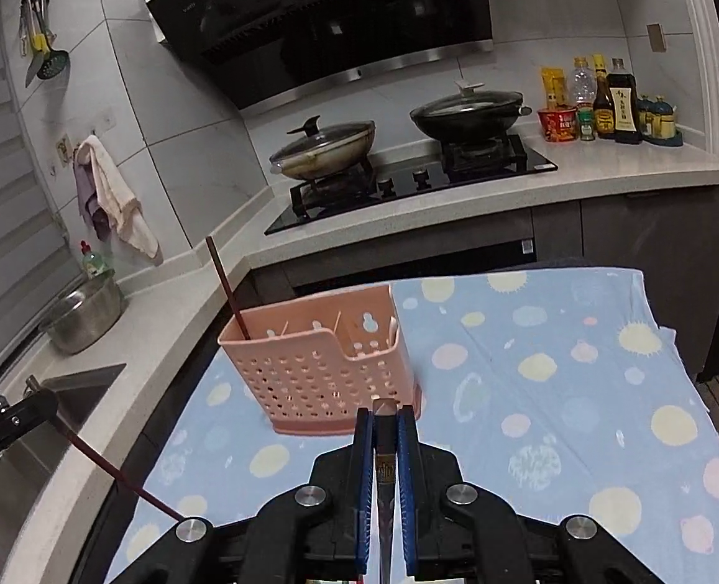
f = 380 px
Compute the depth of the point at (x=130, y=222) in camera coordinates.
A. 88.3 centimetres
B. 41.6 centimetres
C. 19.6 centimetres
A
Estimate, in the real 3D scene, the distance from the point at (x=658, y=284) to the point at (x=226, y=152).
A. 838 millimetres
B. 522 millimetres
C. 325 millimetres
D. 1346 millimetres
D
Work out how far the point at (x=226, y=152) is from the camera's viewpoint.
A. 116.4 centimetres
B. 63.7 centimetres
A
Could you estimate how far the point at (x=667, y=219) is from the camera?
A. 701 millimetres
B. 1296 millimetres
A
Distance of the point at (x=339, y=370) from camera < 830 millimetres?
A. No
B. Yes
B
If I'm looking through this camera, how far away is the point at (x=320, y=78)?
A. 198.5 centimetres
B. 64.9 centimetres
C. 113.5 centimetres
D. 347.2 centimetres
C
